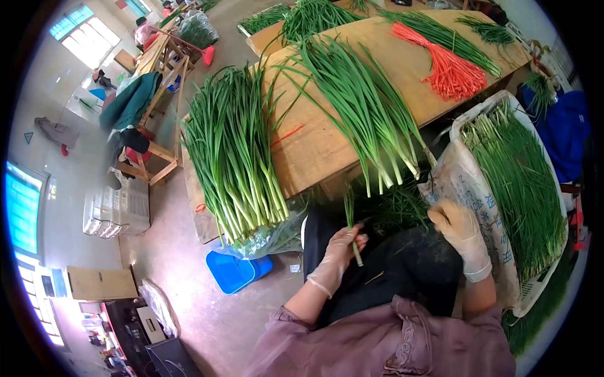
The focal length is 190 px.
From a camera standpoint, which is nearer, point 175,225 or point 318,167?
point 318,167

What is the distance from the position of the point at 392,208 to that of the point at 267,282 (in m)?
0.712

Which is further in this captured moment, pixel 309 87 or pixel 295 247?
pixel 295 247

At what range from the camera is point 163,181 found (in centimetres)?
132.4

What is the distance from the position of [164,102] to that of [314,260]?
7.335ft

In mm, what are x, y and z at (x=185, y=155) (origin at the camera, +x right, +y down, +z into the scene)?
(-350, -84, 500)

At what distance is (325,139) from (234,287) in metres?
0.823

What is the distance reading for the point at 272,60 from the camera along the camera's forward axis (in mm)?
508

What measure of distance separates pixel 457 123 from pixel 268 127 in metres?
0.488

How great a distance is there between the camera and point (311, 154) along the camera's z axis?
1.298 ft

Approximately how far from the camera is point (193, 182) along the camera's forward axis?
462 millimetres

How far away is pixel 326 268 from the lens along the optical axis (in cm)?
37.6

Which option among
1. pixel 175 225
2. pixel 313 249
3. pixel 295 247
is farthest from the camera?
pixel 175 225

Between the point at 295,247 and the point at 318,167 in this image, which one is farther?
the point at 295,247

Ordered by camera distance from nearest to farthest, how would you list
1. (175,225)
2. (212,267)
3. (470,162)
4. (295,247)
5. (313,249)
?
(470,162)
(313,249)
(295,247)
(212,267)
(175,225)

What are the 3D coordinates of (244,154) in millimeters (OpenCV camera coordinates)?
(-110, -55, 359)

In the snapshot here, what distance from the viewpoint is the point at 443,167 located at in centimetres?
47.4

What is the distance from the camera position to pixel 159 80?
2.828 ft

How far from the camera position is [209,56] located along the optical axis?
1.569m

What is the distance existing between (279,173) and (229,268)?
764mm

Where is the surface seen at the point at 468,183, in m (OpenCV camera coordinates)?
(0.425, 0.000, 0.359)

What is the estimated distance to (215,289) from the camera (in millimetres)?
976

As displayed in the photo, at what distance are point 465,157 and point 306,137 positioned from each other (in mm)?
395
